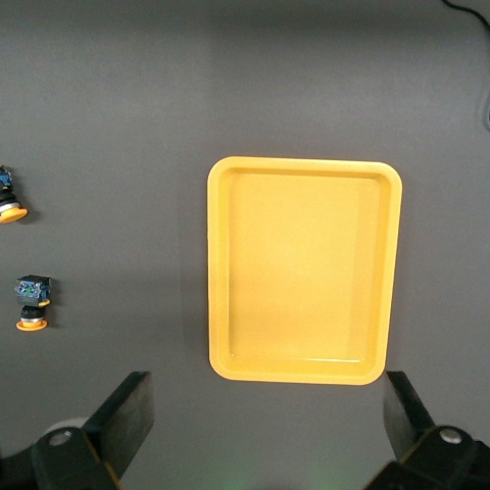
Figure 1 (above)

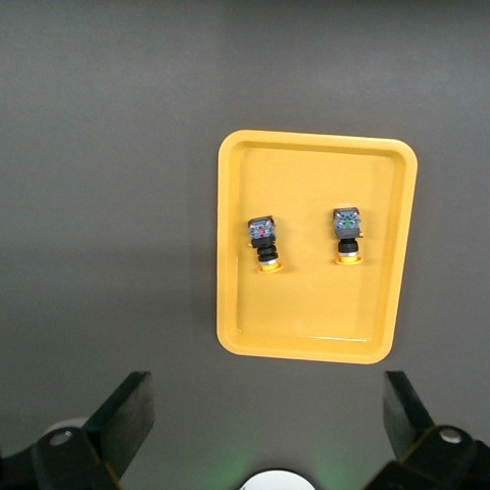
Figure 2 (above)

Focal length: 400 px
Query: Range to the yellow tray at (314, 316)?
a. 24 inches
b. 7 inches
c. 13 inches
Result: a.
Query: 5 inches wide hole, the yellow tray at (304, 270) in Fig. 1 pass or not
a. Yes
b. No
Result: b.
